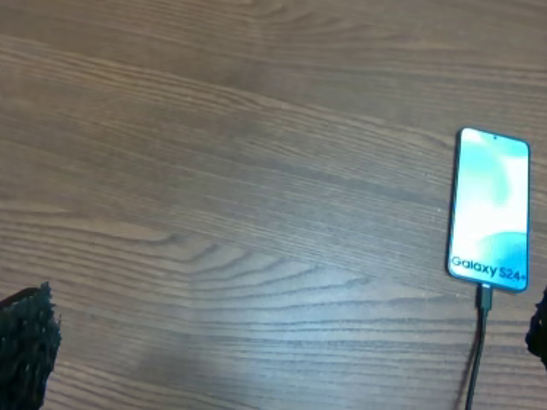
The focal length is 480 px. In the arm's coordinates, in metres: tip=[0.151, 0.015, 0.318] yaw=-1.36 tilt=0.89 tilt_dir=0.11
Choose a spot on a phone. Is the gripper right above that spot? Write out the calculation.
Phone: pixel (490, 218)
Spot straight below the gripper: (231, 350)
Gap right in the image ~ 0.244 m
Gap up in the image ~ 0.120 m
Image right, in the arm's axes = (cos(yaw), sin(yaw)) = (cos(-1.36), sin(-1.36)) = (0.209, -0.978)
Image up, in the arm's axes = (-sin(yaw), cos(yaw)) = (0.978, 0.209)
Move = gap right * image right + gap up * image up = 0.244 * (0.209, -0.978) + 0.120 * (0.978, 0.209) = (0.168, -0.214) m
Goal = tip + move = (0.151, 0.015) + (0.168, -0.214) = (0.319, -0.199) m
Distance to move = sqrt(0.168**2 + (-0.214)**2) = 0.272 m
Lined up (within 0.02 m)? 0.272 >= 0.02, so no
